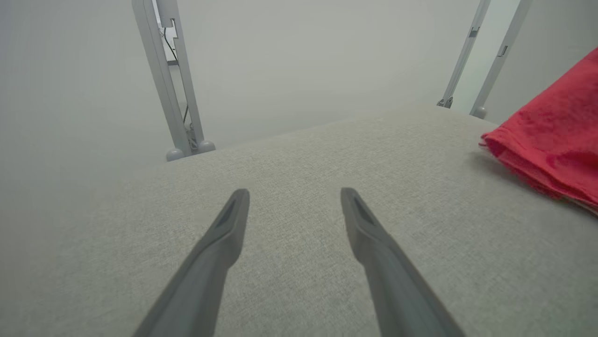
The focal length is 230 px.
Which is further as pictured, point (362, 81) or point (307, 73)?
point (362, 81)

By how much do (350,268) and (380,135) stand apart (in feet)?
0.832

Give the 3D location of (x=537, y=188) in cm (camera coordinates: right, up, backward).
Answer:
(27.0, -1.4, -24.9)

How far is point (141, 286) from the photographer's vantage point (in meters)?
0.149

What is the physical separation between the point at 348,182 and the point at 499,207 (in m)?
0.151

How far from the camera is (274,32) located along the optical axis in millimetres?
519

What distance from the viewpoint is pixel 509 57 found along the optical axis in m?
0.737

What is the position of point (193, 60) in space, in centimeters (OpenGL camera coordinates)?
(-22.2, 24.6, -47.6)

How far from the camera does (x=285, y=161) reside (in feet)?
0.920

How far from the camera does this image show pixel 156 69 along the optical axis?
1.468 feet

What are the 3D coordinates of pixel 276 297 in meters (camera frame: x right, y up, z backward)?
(-0.014, -0.076, -0.145)

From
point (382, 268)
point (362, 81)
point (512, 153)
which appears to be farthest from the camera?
point (362, 81)

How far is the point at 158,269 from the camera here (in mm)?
158

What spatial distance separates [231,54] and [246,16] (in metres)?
0.082

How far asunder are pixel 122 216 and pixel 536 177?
41.9cm

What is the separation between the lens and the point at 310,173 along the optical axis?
0.260 meters

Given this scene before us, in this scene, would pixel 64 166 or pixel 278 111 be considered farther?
pixel 278 111

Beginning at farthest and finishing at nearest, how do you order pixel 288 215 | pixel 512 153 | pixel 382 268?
pixel 512 153 → pixel 288 215 → pixel 382 268

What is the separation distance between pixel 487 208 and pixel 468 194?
0.021 meters

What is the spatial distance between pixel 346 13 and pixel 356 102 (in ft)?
0.840

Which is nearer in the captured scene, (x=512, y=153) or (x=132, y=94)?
(x=512, y=153)

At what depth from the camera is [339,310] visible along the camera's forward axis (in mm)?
140

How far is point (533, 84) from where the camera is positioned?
0.706 metres
